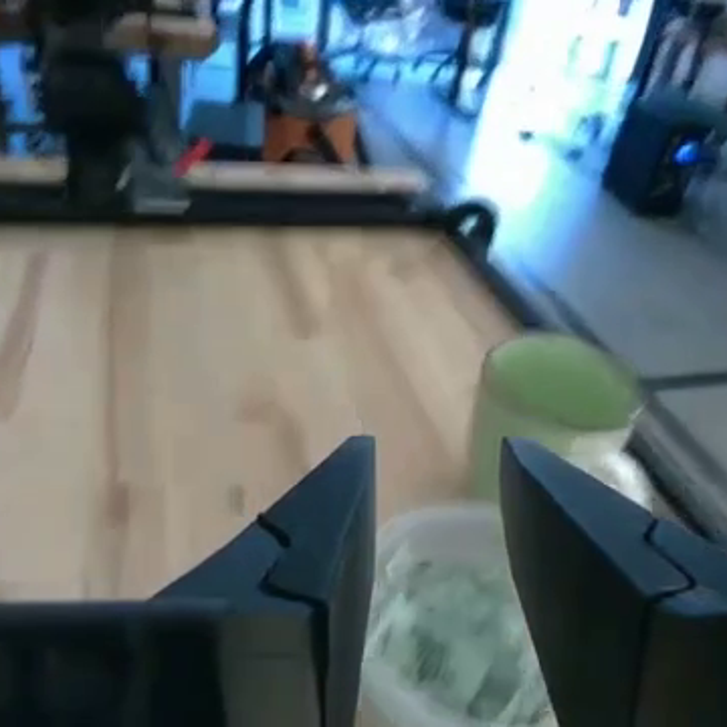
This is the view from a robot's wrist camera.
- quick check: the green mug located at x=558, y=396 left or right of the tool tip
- Right.
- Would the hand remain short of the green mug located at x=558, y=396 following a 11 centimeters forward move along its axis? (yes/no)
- Yes.
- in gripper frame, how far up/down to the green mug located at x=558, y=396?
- 9.9 centimeters down.
